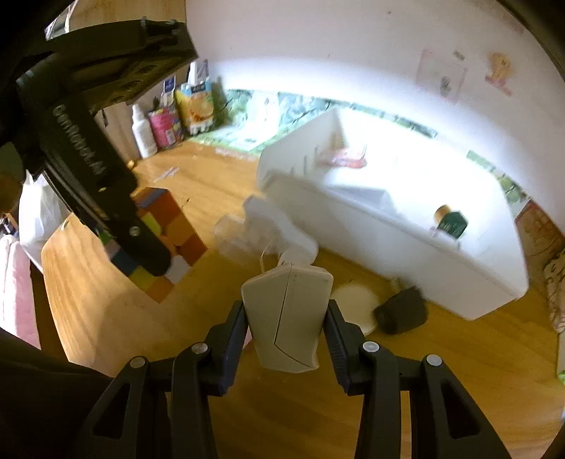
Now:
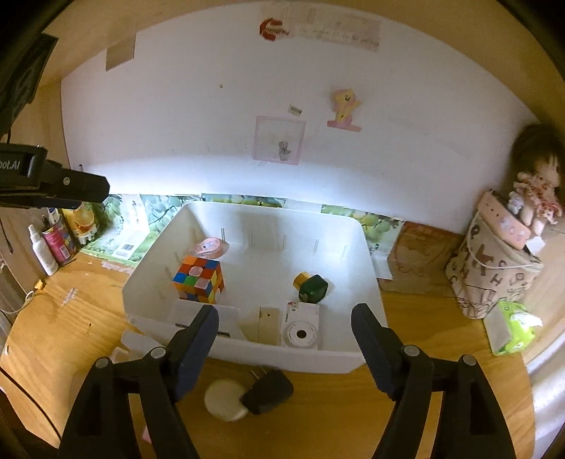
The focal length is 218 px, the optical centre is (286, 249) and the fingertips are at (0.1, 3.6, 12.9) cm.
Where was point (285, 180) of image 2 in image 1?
[441, 114]
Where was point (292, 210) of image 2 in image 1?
[443, 145]
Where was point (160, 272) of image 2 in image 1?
[300, 156]
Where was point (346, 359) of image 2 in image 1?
[495, 283]
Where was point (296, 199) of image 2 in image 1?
[446, 136]
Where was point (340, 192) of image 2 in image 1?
[487, 145]
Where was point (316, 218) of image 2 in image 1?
[463, 160]
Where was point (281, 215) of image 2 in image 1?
[431, 146]
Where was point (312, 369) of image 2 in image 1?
[448, 297]
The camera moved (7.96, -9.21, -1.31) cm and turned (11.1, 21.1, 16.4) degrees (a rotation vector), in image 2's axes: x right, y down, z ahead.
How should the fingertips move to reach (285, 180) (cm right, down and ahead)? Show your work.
Match in image 1: (441, 114)
Lens distortion: too large to triangulate
Estimated depth ~ 33.9 cm
Right of the camera ~ -0.1 cm
Down from the camera ~ -11.1 cm
From the fingertips = (right, down, depth) - fingertips = (-0.1, -11.1, 33.9) - (0.1, 3.6, 12.9) = (-0.2, -14.7, 21.0) cm
If I closed now, would that point be between the fingertips? no
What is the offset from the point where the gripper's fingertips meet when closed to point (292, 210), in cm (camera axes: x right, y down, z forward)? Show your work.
Match in image 1: (443, 145)
Lens distortion: too large to triangulate
Estimated depth ~ 36.4 cm
Right of the camera = (x - centre x) * depth / focal length = (292 - 286) * 36.4 / 218 = 1.0 cm
Down from the camera = (y - centre y) * depth / focal length = (210 - 249) * 36.4 / 218 = -6.5 cm
From the fingertips = (right, down, depth) - fingertips = (1.0, -6.5, 36.4) - (0.1, 3.6, 12.9) = (0.9, -10.1, 23.5) cm
If I closed now, would that point be between the fingertips? no
